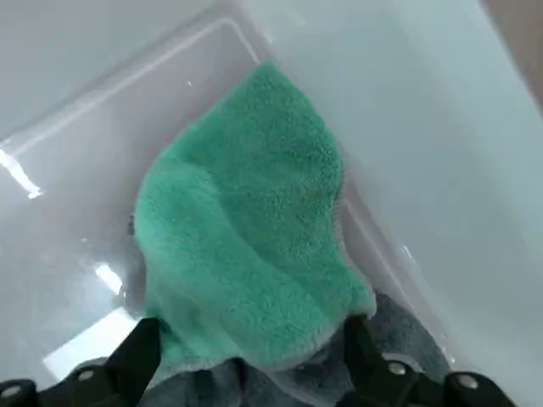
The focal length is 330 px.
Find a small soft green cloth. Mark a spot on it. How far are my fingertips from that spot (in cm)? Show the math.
Where the fingertips would meet: pixel (254, 319), depth ≈ 15.6 cm
Small soft green cloth: pixel (251, 281), depth ≈ 12.3 cm
Ahead = object depth − fingertip depth = 12.3 − 15.6 = -3.3 cm
Right of the fingertips ≈ 0.1 cm
Down from the fingertips ≈ -2.6 cm
Total distance = √(ahead² + right² + down²) = √((-3.3)² + 0.1² + (-2.6)²) = 4.2 cm
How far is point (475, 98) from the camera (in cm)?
17.0
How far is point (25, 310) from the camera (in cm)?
15.2
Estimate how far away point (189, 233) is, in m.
0.123
